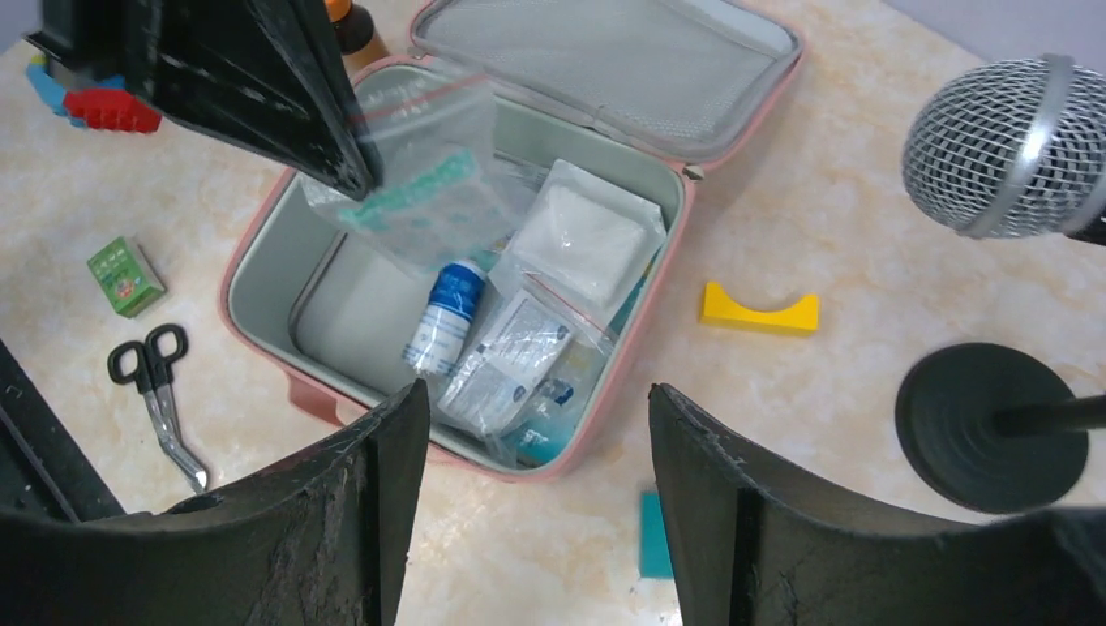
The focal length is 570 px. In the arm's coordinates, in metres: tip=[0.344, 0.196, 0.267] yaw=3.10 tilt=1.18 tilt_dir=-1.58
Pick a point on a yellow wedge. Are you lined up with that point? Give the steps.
Yellow wedge: pixel (759, 311)
Where the gripper would land if it went straight down: (566, 449)
Gap right in the image ≈ 0.136 m
Gap up in the image ≈ 0.102 m
Image right, in the arm's axes = (cos(yaw), sin(yaw)) = (cos(3.10), sin(3.10)) = (-0.999, 0.042)
Image up, in the arm's axes = (-sin(yaw), cos(yaw)) = (-0.042, -0.999)
Move = gap right * image right + gap up * image up = 0.136 * (-0.999, 0.042) + 0.102 * (-0.042, -0.999) = (-0.140, -0.096) m
Target = tip + move = (0.344, 0.196) + (-0.140, -0.096) = (0.204, 0.100) m
Distance to move = sqrt((-0.140)^2 + (-0.096)^2) = 0.170 m
Lined up (within 0.02 m)? 0.170 >= 0.02, so no
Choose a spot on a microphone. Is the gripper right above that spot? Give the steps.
Microphone: pixel (1004, 142)
Where the gripper would land if it went straight down: (566, 449)
Gap right in the image ≈ 0.124 m
Gap up in the image ≈ 0.063 m
Image right, in the arm's axes = (cos(yaw), sin(yaw)) = (cos(3.10), sin(3.10)) = (-0.999, 0.042)
Image up, in the arm's axes = (-sin(yaw), cos(yaw)) = (-0.042, -0.999)
Move = gap right * image right + gap up * image up = 0.124 * (-0.999, 0.042) + 0.063 * (-0.042, -0.999) = (-0.127, -0.058) m
Target = tip + move = (0.344, 0.196) + (-0.127, -0.058) = (0.217, 0.138) m
Distance to move = sqrt((-0.127)^2 + (-0.058)^2) = 0.140 m
Lined up (within 0.02 m)? 0.140 >= 0.02, so no
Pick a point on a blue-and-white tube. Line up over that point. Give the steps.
Blue-and-white tube: pixel (442, 313)
Where the gripper would land if it went straight down: (566, 449)
Gap right in the image ≈ -0.085 m
Gap up in the image ≈ 0.094 m
Image right, in the arm's axes = (cos(yaw), sin(yaw)) = (cos(3.10), sin(3.10)) = (-0.999, 0.042)
Image up, in the arm's axes = (-sin(yaw), cos(yaw)) = (-0.042, -0.999)
Move = gap right * image right + gap up * image up = -0.085 * (-0.999, 0.042) + 0.094 * (-0.042, -0.999) = (0.081, -0.097) m
Target = tip + move = (0.344, 0.196) + (0.081, -0.097) = (0.425, 0.099) m
Distance to move = sqrt(0.081^2 + (-0.097)^2) = 0.126 m
Lined up already (within 0.02 m)? 0.126 >= 0.02, so no
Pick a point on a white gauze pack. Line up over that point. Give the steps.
White gauze pack: pixel (581, 243)
Where the gripper would land if it went straight down: (566, 449)
Gap right in the image ≈ 0.009 m
Gap up in the image ≈ 0.141 m
Image right, in the arm's axes = (cos(yaw), sin(yaw)) = (cos(3.10), sin(3.10)) = (-0.999, 0.042)
Image up, in the arm's axes = (-sin(yaw), cos(yaw)) = (-0.042, -0.999)
Move = gap right * image right + gap up * image up = 0.009 * (-0.999, 0.042) + 0.141 * (-0.042, -0.999) = (-0.015, -0.140) m
Target = tip + move = (0.344, 0.196) + (-0.015, -0.140) = (0.329, 0.056) m
Distance to move = sqrt((-0.015)^2 + (-0.140)^2) = 0.141 m
Lined up already (within 0.02 m)? 0.141 >= 0.02, so no
